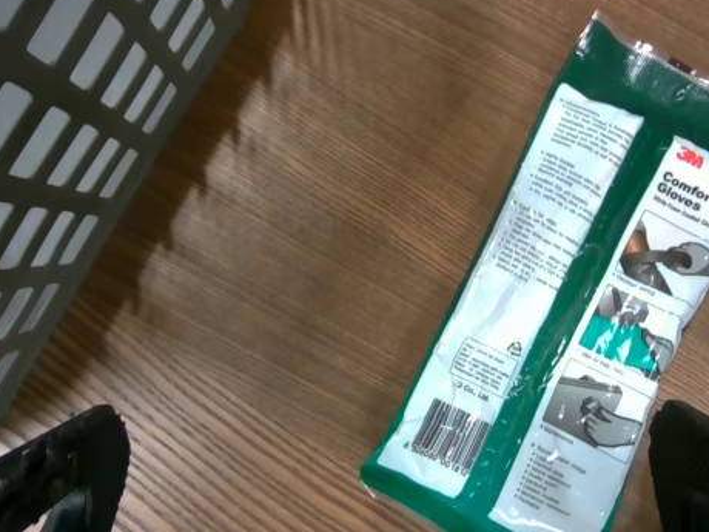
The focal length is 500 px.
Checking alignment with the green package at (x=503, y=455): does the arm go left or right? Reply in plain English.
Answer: The lateral correction needed for the green package at (x=503, y=455) is to the right.
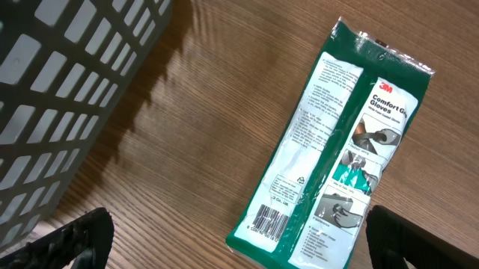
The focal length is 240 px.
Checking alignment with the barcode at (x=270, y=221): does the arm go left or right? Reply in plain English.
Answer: The lateral correction needed for the barcode at (x=270, y=221) is to the right.
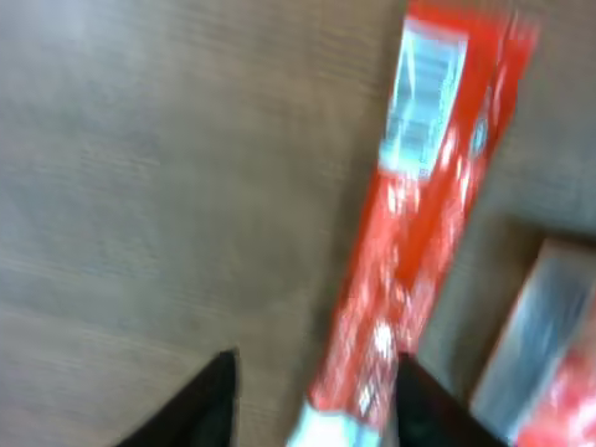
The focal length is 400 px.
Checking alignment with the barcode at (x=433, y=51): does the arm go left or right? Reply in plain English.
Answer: The lateral correction needed for the barcode at (x=433, y=51) is to the right.
